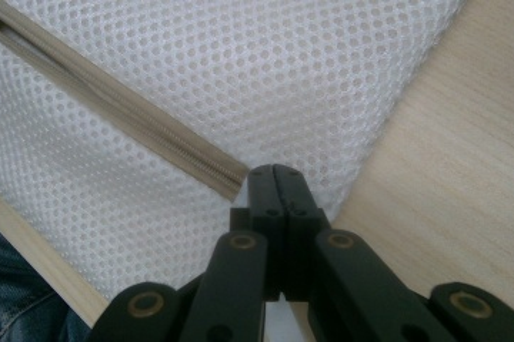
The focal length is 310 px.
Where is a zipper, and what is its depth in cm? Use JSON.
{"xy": [140, 118], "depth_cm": 10.4}
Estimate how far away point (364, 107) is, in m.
0.104
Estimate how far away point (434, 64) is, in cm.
10.6
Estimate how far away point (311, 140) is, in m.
0.103
